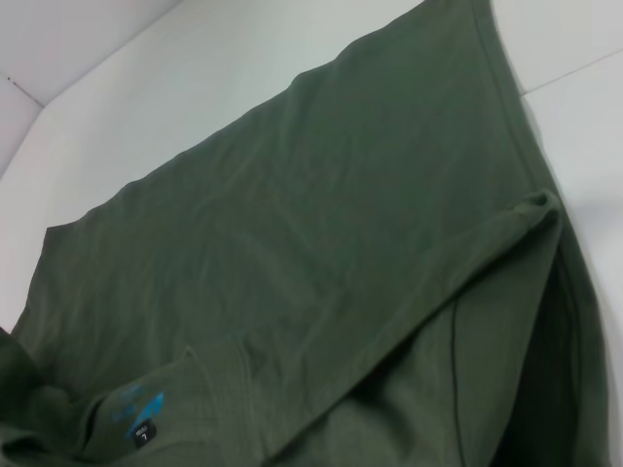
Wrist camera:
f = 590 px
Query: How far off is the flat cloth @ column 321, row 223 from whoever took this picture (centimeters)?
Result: About 39 centimeters
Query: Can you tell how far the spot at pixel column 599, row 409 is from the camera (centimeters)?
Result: About 22 centimeters
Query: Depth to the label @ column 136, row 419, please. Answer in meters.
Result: About 0.39 meters
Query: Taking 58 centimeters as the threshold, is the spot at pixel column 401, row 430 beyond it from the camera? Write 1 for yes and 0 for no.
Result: 0
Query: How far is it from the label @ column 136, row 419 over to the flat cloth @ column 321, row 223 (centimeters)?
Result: About 18 centimeters
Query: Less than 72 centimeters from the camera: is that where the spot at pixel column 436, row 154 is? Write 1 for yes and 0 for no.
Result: 1
